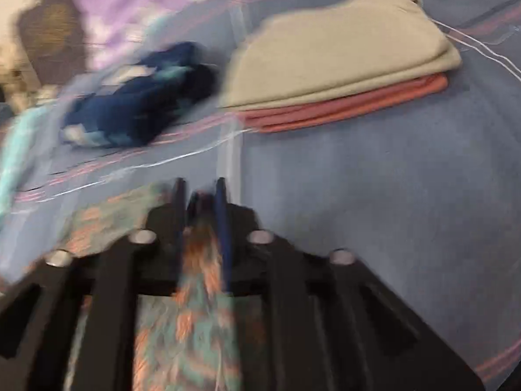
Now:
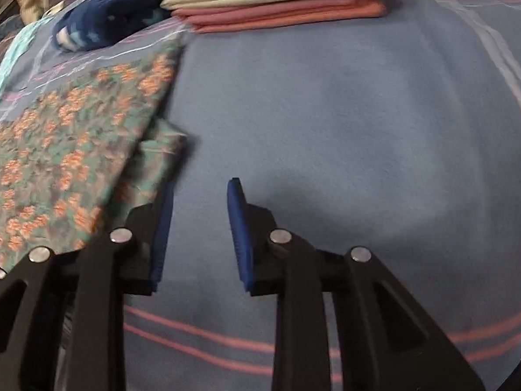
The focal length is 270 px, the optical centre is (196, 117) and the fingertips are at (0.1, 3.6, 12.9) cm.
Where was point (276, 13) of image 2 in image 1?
[354, 104]
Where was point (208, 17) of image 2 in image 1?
[281, 117]
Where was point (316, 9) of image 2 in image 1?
[392, 94]
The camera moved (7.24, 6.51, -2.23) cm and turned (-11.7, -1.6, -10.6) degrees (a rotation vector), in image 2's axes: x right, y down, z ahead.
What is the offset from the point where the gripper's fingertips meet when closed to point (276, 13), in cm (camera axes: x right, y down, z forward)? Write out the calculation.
Same point in image 1: (354, 104)
Lens distortion: too large to triangulate
Depth by eye ≈ 21.6 cm
Right of the camera ≈ 7.0 cm
Down from the camera ≈ -9.1 cm
From the fingertips = (right, down, depth) - fingertips = (7.0, -9.1, 21.6) - (0.1, 3.6, 12.9) = (6.9, -12.7, 8.7) cm
Between the fingers? no
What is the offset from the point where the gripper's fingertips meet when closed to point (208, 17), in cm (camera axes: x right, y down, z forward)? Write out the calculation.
Same point in image 1: (281, 117)
Lens distortion: small
Without the rotation = (281, 117) rotated by (11.7, 1.6, 10.6) degrees = (294, 78)
Shift in x = 294 - 208 = 86 px
Pixels from centre = 294 - 196 = 98 px
Depth = (focal length × move right - pixels from centre × move ahead) / shift = (270 × 7.24 - 98 × (-2.23)) / 86 = (1954.8 - (-218.54)) / 86 = 2173.34 / 86 = 25.3 cm
Right of the camera ≈ 1.2 cm
Down from the camera ≈ -9.8 cm
From the fingertips = (right, down, depth) - fingertips = (1.2, -9.8, 25.3) - (0.1, 3.6, 12.9) = (1.1, -13.4, 12.4) cm
Between the fingers? no
